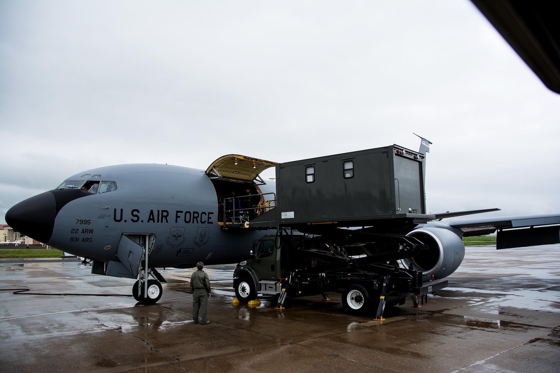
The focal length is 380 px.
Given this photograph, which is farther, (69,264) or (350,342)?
(69,264)

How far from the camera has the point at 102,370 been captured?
6277mm

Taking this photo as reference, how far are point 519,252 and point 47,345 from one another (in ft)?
202

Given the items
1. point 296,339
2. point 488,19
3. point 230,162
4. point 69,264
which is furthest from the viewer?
point 69,264

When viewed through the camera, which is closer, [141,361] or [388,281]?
[141,361]

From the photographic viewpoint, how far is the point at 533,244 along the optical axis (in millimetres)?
15523

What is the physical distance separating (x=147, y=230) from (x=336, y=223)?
649 centimetres

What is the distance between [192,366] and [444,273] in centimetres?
1048

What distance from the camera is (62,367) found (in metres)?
6.43

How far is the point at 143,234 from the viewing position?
13133 mm

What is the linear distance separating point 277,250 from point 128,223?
5109 mm

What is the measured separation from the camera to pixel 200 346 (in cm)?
766

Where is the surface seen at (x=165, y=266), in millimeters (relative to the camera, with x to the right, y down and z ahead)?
(-4392, 3083, 14508)

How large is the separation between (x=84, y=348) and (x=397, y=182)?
8.70 m

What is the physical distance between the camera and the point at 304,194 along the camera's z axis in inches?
491

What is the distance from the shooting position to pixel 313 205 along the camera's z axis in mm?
12234

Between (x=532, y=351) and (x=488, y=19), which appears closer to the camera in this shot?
(x=488, y=19)

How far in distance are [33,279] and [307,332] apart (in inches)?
810

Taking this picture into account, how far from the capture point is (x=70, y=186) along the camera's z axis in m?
12.7

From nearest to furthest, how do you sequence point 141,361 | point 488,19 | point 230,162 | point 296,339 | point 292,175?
point 488,19
point 141,361
point 296,339
point 292,175
point 230,162

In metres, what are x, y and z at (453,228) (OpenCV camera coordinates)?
(7.67, 1.87, 16.69)

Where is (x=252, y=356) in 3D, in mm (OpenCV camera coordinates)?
(-499, 3141, 6965)

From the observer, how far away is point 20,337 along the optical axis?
8.57 m
